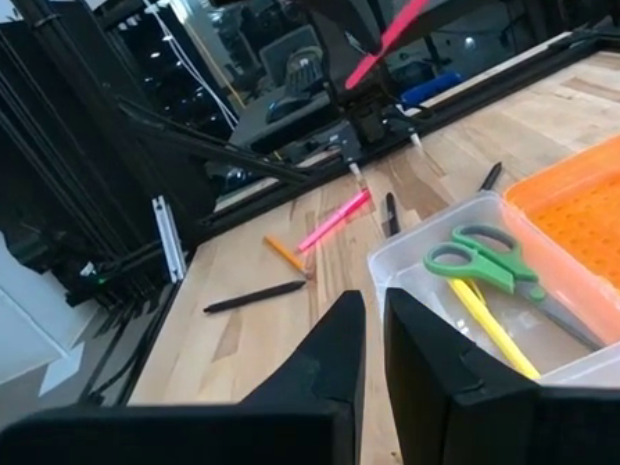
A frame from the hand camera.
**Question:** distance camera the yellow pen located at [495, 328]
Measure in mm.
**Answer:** Looks like 306 mm.

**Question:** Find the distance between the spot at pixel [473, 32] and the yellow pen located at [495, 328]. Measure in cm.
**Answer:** Estimated: 382.2 cm.

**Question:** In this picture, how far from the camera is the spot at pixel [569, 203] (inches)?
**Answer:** Somewhere near 15.5 in.

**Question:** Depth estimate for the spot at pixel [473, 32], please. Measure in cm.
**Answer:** Close to 353.2 cm.

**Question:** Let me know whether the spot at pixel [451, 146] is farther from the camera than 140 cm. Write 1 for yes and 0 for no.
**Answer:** 0

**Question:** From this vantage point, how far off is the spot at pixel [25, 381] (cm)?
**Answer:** Approximately 309.9 cm.

